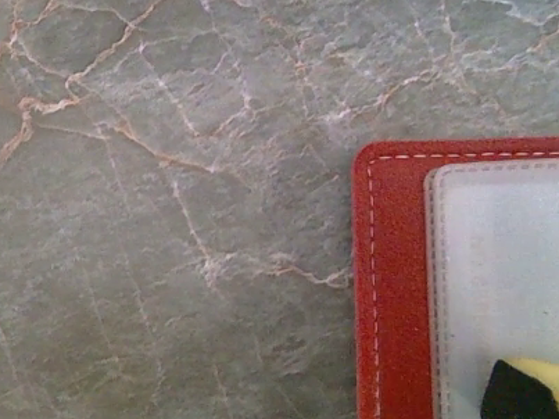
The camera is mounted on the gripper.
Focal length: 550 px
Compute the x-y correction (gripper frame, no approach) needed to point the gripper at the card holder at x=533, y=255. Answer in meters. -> Move 0.055 m right and 0.020 m up.
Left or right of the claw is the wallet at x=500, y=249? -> Hmm, right.
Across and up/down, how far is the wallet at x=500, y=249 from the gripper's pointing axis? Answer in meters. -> Move the gripper 0.050 m right and 0.021 m up.
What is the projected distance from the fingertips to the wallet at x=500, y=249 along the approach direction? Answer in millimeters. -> Estimated 13 mm.
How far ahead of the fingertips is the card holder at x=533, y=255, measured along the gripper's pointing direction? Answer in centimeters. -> 1.1 cm forward.
